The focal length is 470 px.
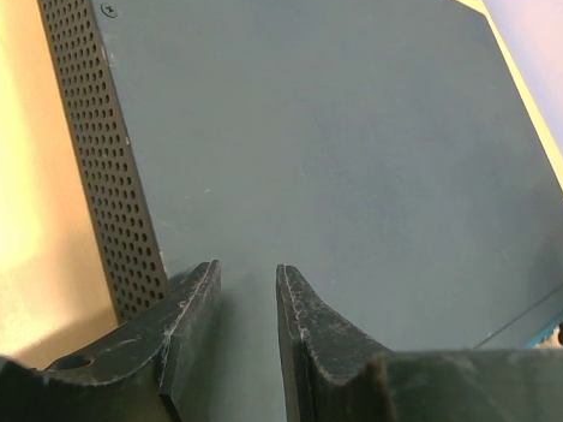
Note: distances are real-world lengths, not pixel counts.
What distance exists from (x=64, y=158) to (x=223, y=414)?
4.33 inches

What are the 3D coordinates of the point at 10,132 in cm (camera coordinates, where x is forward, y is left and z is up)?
(16.5, 9.8, 2.8)

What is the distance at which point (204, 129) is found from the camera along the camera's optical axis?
0.590 ft

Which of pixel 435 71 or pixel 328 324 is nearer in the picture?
pixel 328 324

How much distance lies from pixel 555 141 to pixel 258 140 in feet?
2.079

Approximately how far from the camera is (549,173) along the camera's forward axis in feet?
1.443

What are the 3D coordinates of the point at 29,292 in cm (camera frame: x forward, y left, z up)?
(15.0, 8.3, -2.7)

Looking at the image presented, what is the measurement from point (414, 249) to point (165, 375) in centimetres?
19.7

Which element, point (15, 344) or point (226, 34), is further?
point (226, 34)

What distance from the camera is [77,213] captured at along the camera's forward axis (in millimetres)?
172

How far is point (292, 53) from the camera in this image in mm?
234

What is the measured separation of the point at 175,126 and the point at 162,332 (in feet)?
0.328

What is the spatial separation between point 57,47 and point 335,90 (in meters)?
0.134

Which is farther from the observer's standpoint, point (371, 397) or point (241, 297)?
point (241, 297)

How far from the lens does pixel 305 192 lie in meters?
0.207

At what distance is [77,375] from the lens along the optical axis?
6.5cm

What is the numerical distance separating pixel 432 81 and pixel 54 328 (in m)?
0.288

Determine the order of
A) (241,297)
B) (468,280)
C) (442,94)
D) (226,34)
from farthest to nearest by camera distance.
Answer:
1. (442,94)
2. (468,280)
3. (226,34)
4. (241,297)

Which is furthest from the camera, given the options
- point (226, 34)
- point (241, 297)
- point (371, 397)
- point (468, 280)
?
point (468, 280)

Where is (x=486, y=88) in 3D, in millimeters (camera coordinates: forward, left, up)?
(403, -173, 103)

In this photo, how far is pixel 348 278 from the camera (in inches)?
8.19

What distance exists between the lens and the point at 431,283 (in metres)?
0.251

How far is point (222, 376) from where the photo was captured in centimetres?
15.1
